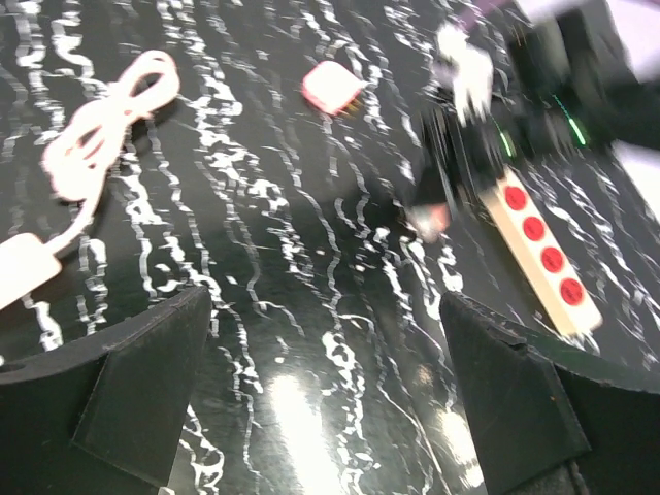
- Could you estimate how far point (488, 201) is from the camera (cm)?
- Roughly 53.3 cm.
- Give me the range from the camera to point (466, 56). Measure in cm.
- Roughly 37.6 cm.
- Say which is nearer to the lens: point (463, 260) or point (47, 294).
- Point (47, 294).
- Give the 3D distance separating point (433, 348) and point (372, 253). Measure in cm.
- Roughly 12.7 cm.
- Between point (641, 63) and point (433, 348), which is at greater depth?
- Point (641, 63).
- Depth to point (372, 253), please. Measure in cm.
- Roughly 47.1 cm.
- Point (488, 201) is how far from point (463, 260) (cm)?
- Roughly 9.4 cm.
